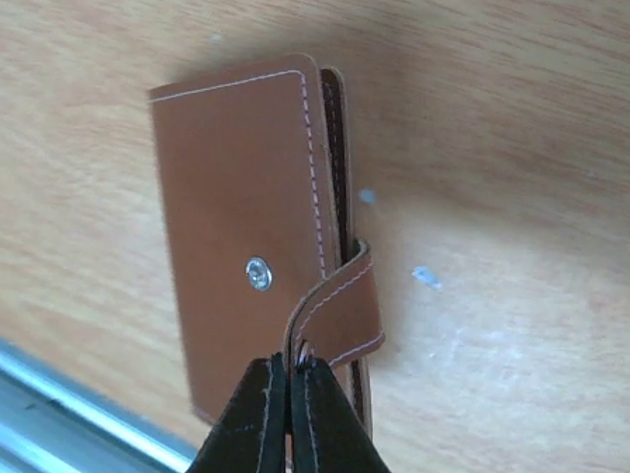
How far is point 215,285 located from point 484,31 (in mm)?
101

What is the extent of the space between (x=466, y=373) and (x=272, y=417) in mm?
113

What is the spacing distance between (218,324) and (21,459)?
0.472 ft

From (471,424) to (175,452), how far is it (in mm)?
111

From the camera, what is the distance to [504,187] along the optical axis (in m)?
0.157

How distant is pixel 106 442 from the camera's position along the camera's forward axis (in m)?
0.227

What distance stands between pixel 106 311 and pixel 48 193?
0.161 ft

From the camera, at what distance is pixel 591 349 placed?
0.162 m

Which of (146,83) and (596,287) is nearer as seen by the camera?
(596,287)

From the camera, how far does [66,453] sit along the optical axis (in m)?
0.229

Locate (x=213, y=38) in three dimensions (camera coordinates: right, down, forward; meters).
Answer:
(-0.032, -0.062, 0.169)

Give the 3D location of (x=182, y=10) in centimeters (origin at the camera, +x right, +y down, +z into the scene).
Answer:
(-4.3, -7.2, 16.9)

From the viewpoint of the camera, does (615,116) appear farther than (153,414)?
No

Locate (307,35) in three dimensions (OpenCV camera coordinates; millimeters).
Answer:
(-2, -60, 161)

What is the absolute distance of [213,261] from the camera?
0.152m

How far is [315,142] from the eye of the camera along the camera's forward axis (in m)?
0.120

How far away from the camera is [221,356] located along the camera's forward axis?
0.159 meters

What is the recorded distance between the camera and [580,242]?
0.510 ft

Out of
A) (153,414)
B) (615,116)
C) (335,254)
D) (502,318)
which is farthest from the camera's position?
(153,414)

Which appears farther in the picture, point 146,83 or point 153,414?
point 153,414

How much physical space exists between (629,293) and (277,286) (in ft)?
0.316

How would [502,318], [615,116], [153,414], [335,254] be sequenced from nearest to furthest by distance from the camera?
[335,254] → [615,116] → [502,318] → [153,414]

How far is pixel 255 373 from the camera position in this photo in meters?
0.085
